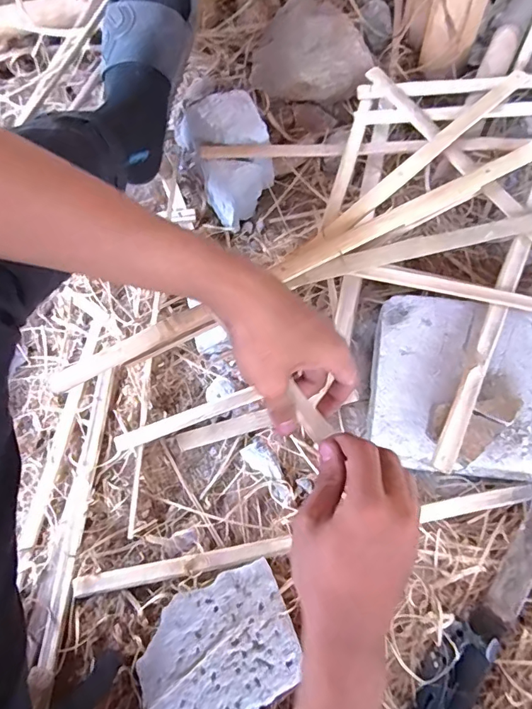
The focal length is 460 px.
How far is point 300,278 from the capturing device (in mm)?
531

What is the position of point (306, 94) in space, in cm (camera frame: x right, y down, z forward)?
(6.4, -41.0, 72.8)

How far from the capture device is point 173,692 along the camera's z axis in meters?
0.420

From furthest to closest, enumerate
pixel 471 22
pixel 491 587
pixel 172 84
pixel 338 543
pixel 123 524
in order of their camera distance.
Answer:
pixel 471 22 → pixel 172 84 → pixel 123 524 → pixel 491 587 → pixel 338 543

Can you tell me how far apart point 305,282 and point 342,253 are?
57 mm

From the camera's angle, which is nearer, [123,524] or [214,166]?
[123,524]

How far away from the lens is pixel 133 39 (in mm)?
591

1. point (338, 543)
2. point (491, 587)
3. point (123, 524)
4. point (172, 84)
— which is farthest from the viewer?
point (172, 84)

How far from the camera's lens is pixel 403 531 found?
0.998 feet

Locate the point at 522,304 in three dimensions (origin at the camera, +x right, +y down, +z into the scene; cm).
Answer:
(29.7, -5.8, 53.8)

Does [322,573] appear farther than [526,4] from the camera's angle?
No

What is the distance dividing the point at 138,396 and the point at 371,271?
32.6 cm

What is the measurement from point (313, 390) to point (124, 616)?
35.1 cm

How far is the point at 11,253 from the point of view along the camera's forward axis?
26.1cm

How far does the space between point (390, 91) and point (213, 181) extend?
0.980ft

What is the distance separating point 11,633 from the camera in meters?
0.339

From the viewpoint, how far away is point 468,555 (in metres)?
0.512

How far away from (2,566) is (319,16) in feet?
2.654

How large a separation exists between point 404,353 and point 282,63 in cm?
51.6

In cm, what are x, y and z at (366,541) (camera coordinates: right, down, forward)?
(6.3, 11.6, 29.0)

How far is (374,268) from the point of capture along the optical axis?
1.770 ft

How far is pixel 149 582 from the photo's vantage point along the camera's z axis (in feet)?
1.718
